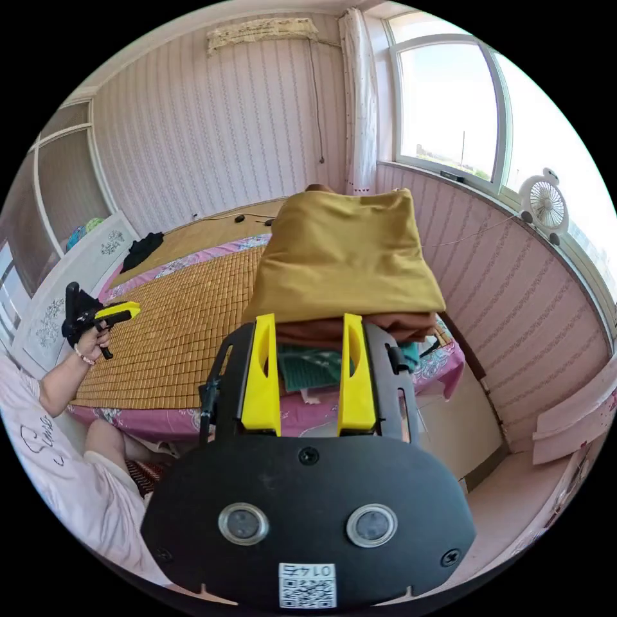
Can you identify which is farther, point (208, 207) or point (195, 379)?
point (208, 207)

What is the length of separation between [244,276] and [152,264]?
3.124 feet

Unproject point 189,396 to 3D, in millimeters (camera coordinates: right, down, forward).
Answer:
(-352, 241, 429)

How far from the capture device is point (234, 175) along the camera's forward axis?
4.269ft

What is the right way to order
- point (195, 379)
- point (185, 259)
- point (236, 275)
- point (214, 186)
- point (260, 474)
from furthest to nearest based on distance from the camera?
point (214, 186) → point (185, 259) → point (236, 275) → point (195, 379) → point (260, 474)

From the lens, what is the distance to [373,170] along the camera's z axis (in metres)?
1.177

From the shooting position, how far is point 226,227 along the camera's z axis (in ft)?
3.951

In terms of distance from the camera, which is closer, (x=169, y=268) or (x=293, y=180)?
(x=169, y=268)

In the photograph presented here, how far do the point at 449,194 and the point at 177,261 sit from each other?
167.1 centimetres

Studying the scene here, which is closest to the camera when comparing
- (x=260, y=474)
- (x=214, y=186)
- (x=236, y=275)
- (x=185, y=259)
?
(x=260, y=474)

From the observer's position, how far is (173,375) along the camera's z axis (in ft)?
1.555

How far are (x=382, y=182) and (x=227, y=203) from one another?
146.3 centimetres

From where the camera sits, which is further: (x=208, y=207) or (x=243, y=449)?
(x=208, y=207)

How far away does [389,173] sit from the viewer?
42.16 inches

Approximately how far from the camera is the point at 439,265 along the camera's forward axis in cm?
90.7

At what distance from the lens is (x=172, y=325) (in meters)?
0.614

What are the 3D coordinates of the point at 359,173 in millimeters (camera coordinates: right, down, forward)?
(425, -1178, 1197)

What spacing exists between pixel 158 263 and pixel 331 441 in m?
1.506

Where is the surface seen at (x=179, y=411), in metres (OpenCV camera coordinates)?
(-0.376, 0.281, 0.399)

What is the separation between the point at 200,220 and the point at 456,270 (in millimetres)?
2118

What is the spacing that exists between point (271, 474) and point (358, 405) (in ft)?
0.131

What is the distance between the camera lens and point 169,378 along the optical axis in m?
0.466

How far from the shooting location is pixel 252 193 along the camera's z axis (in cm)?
147.7
